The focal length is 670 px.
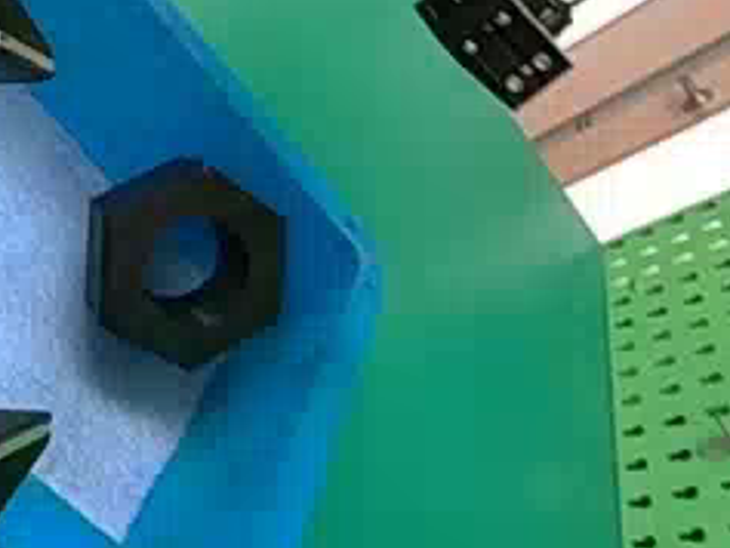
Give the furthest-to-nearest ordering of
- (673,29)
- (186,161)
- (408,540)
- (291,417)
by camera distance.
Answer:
(673,29), (408,540), (186,161), (291,417)

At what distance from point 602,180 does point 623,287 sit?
1.887 feet

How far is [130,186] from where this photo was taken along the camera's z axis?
315 millimetres

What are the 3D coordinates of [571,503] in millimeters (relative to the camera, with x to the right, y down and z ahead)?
(202, 225, 669)

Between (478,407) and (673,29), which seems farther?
(673,29)

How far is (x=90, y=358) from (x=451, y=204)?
0.497 meters

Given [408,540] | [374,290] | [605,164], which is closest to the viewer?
[374,290]

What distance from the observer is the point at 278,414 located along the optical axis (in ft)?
0.960

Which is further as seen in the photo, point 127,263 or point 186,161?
point 186,161

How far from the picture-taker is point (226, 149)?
1.084 feet

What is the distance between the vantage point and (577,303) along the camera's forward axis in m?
0.918

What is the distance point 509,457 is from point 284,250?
0.359m

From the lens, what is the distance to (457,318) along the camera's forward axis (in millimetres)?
636

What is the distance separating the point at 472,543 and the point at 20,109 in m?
0.428

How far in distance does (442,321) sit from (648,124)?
53.15 inches

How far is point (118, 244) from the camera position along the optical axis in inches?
11.55

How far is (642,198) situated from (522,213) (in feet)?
1.935

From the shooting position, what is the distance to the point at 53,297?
0.301 metres

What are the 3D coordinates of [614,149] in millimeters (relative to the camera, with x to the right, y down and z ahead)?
(648, -326, 1739)

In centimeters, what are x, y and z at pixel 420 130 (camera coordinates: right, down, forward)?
(6.2, -16.3, 75.4)

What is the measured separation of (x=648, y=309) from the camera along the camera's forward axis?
962 millimetres

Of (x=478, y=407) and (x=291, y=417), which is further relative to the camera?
(x=478, y=407)

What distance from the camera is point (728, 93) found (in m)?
1.568
